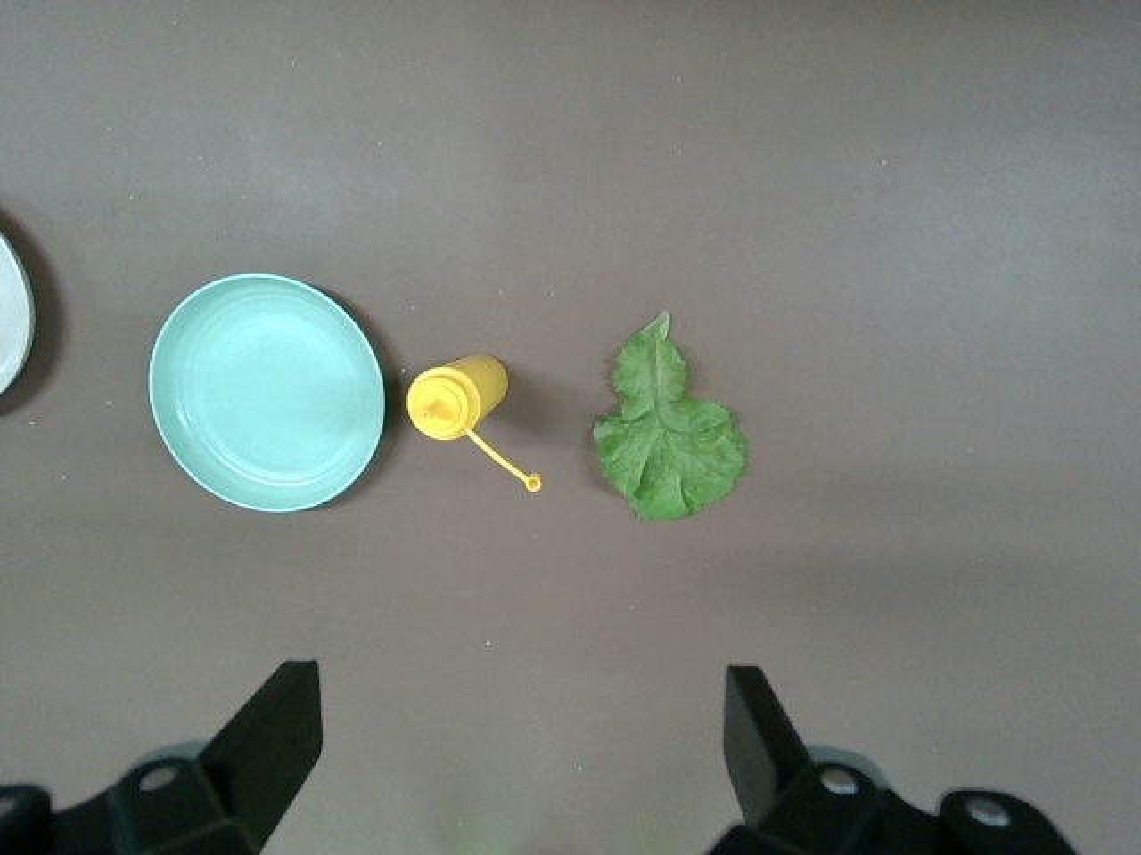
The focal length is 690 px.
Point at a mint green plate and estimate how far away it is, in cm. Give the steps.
Pixel: (268, 387)
Edge pixels: (267, 275), (267, 510)
Span in the image = 510 − 275 = 235 px
Real span ≈ 19.7 cm
Distance from the camera = focal length × real span / span in the image = 690 × 19.7 / 235 = 57.8 cm
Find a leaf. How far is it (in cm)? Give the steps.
Pixel: (671, 453)
Edge pixels: (617, 365), (706, 505)
Span in the image = √((706 − 617)² + (505 − 365)²) = 166 px
Real span ≈ 14.0 cm
Distance from the camera = focal length × real span / span in the image = 690 × 14.0 / 166 = 58.2 cm
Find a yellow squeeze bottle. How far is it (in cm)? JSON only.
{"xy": [457, 392], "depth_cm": 43.1}
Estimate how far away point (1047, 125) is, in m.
0.523
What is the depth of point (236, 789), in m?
0.114
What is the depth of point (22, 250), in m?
0.578
